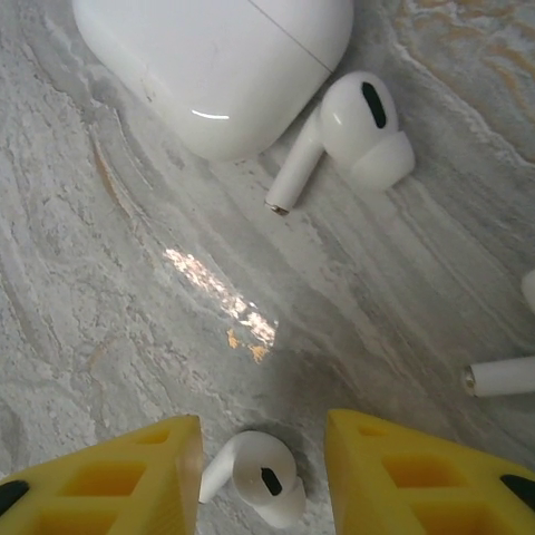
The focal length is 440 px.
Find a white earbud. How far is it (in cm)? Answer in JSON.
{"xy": [259, 480], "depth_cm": 9.8}
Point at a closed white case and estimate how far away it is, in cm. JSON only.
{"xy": [213, 61], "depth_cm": 8.0}
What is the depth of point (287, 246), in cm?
10.0
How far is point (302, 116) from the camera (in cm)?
9.5
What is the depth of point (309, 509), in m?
0.107
